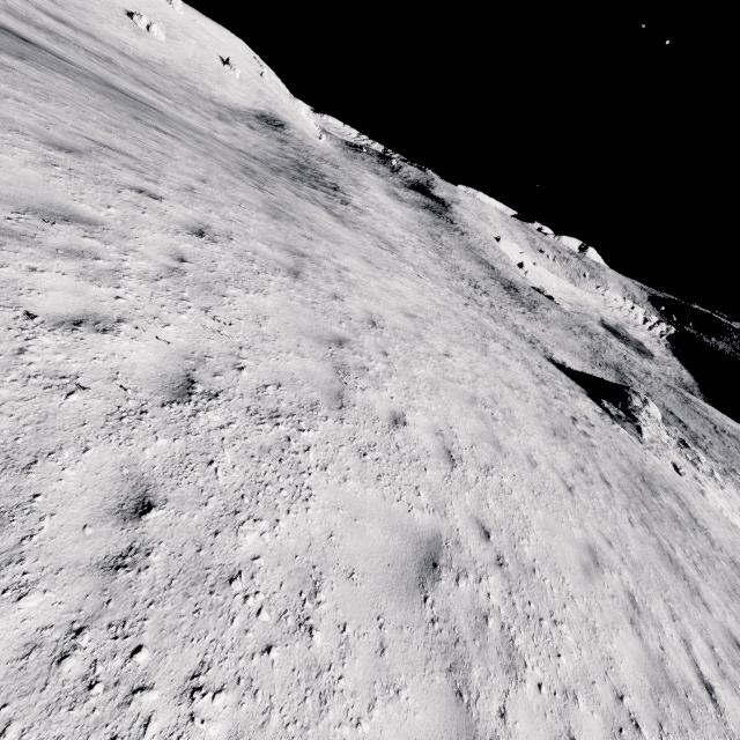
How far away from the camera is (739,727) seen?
509 centimetres

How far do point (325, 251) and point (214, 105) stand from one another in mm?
80981

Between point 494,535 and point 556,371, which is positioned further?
point 556,371

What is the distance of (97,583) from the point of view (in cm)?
218

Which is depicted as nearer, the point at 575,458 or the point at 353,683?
the point at 353,683

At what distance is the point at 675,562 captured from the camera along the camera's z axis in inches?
349

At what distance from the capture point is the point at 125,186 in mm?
6172

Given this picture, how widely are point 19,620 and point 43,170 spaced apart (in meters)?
5.63

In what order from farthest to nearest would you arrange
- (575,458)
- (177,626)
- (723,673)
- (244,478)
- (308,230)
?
(308,230)
(575,458)
(723,673)
(244,478)
(177,626)

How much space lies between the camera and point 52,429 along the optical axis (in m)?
2.68

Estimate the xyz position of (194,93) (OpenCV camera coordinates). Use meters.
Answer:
(-35.48, -56.09, 74.94)

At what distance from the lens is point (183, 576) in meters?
2.47

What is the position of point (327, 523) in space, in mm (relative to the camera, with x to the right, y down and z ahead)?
(-404, 1466, 3541)

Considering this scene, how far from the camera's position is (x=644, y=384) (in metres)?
51.3

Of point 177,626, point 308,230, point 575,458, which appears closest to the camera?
point 177,626

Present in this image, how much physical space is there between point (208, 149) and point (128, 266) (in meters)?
13.0

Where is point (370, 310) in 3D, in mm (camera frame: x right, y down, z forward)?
(15, -1584, 9844)

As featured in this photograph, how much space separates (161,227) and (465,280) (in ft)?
157

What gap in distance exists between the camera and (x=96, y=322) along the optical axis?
367 centimetres

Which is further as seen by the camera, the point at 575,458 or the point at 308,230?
the point at 308,230

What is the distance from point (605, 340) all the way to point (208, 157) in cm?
7457

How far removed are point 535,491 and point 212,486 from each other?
624cm

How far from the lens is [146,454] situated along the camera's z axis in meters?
2.96
